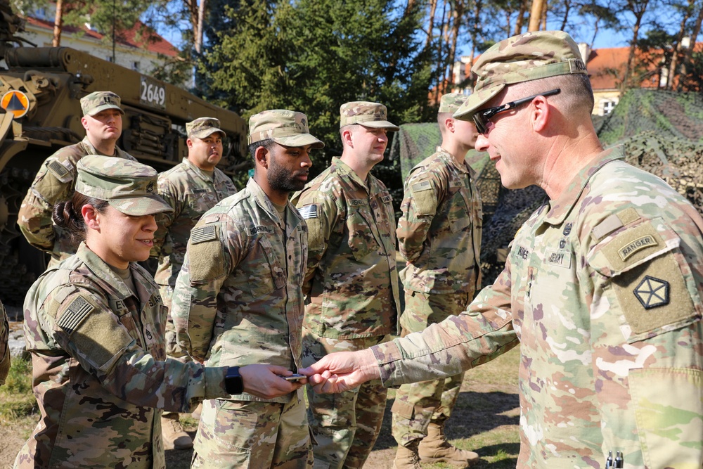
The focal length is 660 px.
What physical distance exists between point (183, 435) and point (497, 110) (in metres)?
3.95

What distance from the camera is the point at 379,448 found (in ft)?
17.1

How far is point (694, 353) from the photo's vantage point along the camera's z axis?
4.92 feet

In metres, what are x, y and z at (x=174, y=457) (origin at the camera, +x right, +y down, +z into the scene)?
(-1.29, 1.63, 4.85)

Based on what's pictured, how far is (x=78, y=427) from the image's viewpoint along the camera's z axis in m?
2.49

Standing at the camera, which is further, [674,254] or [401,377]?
[401,377]

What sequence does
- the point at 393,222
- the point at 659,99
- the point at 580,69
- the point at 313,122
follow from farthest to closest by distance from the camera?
the point at 313,122, the point at 659,99, the point at 393,222, the point at 580,69

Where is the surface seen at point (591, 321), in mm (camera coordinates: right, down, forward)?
(620, 225, 1709)

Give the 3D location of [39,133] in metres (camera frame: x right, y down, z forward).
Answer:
(-3.88, -1.25, 8.23)

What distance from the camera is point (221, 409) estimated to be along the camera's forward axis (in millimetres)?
3076

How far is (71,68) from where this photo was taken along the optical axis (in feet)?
30.7

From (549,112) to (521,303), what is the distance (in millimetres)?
595

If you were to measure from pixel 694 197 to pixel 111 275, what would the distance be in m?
9.02

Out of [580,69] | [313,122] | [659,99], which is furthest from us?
[313,122]

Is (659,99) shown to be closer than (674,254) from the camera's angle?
No

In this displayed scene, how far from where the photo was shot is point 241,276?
126 inches

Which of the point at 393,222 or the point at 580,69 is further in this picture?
the point at 393,222

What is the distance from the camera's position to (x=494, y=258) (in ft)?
37.2

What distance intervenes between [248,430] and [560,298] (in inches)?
69.1

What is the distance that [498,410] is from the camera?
6223 millimetres

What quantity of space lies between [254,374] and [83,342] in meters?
0.64

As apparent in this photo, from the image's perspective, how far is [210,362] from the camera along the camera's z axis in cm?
319

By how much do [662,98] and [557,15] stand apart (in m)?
14.5
